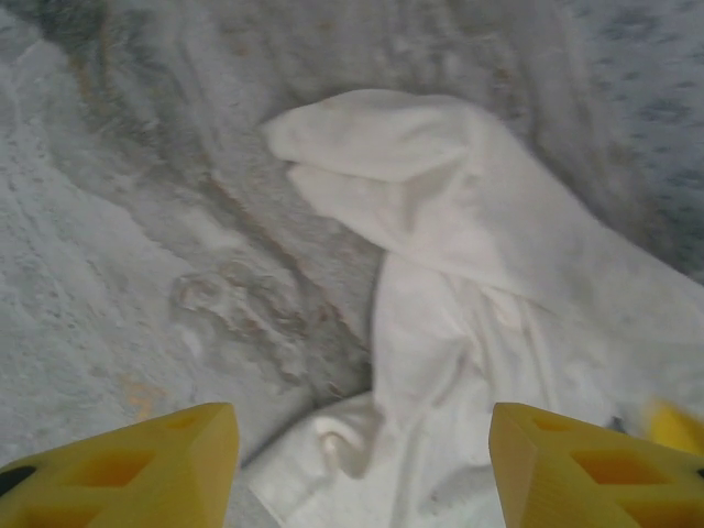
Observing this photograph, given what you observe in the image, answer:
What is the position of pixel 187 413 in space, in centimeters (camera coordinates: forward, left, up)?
(8.5, 3.3, -2.9)

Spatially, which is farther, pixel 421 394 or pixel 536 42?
pixel 536 42

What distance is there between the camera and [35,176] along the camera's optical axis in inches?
7.90

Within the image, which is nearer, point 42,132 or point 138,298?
point 42,132

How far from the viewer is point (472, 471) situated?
39.6cm

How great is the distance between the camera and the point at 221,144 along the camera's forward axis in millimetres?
248

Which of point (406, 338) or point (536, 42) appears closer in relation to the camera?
point (406, 338)

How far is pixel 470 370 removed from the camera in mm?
384

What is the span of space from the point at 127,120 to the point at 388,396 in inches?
9.81

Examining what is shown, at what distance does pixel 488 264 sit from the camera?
361 millimetres

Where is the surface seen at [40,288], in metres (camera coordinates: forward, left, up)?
(0.205, 0.152, -0.012)

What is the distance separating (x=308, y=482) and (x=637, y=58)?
528 millimetres

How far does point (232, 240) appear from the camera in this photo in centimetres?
25.6

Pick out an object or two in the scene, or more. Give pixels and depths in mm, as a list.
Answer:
- bunched sleeve (375, 142): 281 mm

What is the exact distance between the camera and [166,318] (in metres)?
0.238

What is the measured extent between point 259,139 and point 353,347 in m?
0.155

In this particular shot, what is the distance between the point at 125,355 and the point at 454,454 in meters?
0.285

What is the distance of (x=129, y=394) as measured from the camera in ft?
0.755
